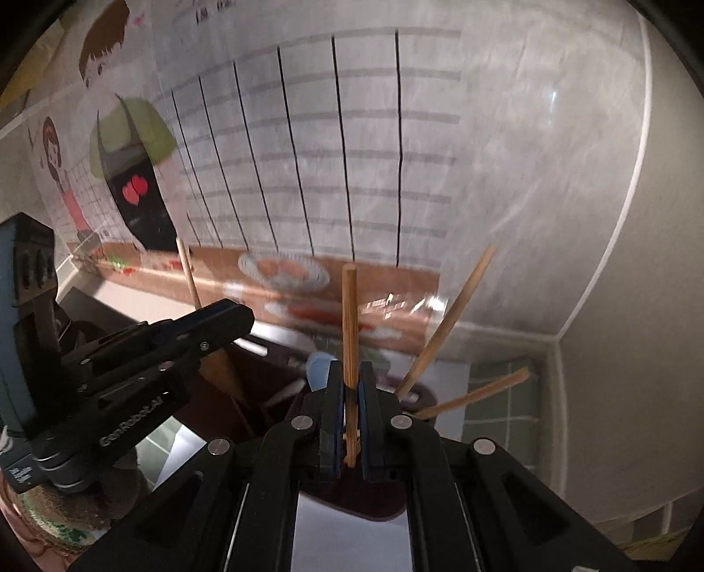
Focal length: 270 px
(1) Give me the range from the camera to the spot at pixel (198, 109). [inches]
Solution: 6.6 in.
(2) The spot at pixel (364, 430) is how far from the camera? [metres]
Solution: 0.080 m.
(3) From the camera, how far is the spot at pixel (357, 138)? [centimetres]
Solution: 16.5 cm.
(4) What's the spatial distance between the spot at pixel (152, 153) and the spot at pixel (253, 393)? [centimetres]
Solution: 28.5 cm.
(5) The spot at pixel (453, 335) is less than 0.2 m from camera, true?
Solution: No.
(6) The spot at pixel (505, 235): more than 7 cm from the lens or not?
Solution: Yes.
